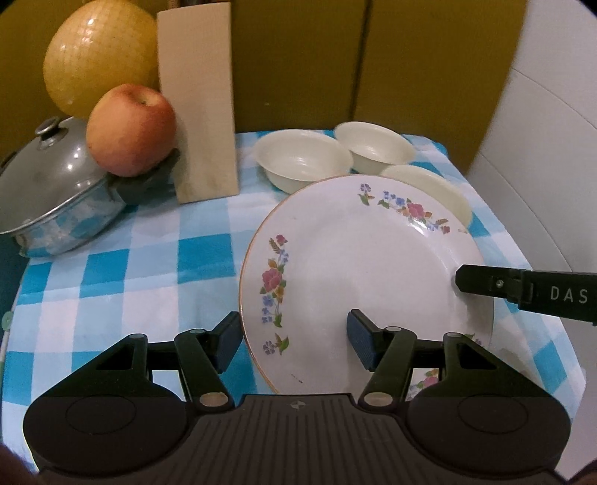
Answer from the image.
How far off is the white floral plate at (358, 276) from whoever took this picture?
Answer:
175 millimetres
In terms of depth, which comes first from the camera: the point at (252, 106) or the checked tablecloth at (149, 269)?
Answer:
the checked tablecloth at (149, 269)
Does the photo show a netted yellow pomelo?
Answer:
yes
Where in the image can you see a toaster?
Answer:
can't see any toaster
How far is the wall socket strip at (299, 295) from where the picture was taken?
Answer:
wall socket strip not visible
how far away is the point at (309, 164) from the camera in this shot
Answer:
346 millimetres
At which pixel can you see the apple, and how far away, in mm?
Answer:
(130, 128), 165 millimetres
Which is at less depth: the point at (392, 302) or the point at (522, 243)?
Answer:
the point at (392, 302)
